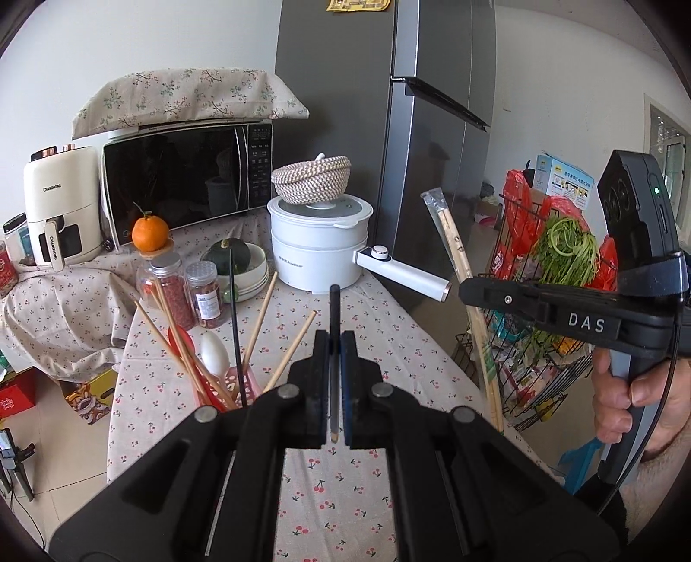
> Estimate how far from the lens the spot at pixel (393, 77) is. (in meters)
Roughly 0.527 m
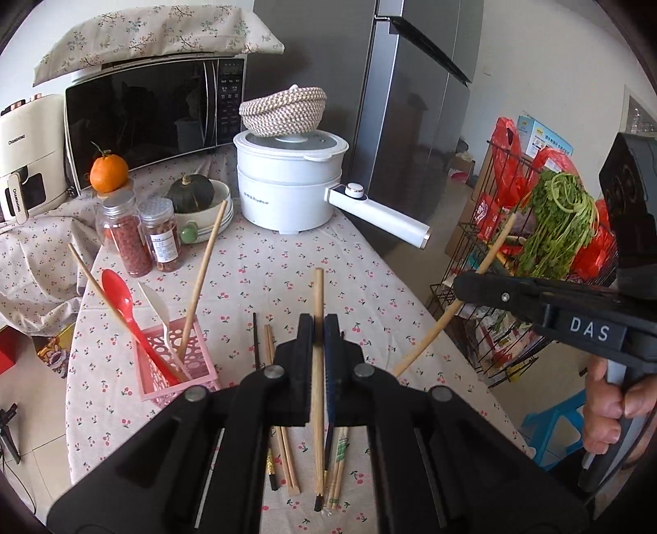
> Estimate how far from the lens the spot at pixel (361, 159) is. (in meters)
Roughly 0.601 m
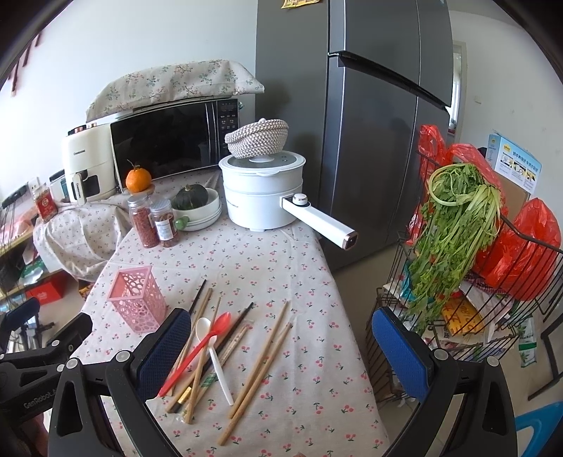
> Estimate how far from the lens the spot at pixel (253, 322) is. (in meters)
Roughly 0.366 m
